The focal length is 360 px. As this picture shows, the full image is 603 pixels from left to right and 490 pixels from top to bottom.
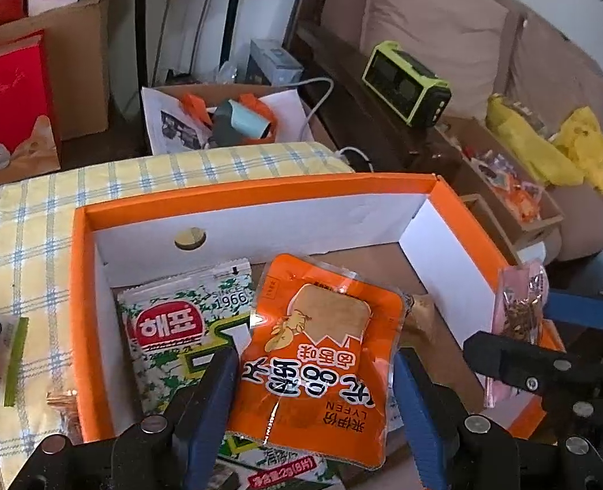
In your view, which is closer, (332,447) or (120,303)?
(332,447)

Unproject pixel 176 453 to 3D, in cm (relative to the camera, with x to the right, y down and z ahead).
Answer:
(-2.9, 4.7, 6.7)

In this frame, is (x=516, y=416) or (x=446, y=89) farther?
(x=446, y=89)

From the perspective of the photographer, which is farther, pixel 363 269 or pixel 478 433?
pixel 363 269

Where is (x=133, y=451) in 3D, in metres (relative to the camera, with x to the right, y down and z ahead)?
(-0.038, 0.045, 0.063)

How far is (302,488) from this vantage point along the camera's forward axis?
0.14 meters

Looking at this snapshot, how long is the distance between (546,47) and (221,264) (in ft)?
4.77

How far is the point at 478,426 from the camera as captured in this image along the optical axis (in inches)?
2.75

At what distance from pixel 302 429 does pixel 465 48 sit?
1039 millimetres

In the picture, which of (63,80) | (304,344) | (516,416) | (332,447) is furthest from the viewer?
(63,80)

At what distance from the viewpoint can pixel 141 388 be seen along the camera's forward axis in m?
0.15

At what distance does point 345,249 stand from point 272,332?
0.552ft

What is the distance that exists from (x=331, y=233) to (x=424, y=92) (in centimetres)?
34.1

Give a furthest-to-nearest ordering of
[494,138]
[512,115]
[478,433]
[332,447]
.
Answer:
[512,115], [494,138], [332,447], [478,433]

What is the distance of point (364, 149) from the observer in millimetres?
594

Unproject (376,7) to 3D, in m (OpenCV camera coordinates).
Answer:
(0.175, -0.579, 0.713)

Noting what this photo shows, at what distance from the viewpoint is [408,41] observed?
73.2 centimetres

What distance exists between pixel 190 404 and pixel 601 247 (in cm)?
149.1

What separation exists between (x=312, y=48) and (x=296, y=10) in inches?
8.36

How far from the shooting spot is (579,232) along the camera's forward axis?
891 millimetres

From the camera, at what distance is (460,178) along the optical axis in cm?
66.3

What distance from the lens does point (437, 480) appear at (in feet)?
0.21

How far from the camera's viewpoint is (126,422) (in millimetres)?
127
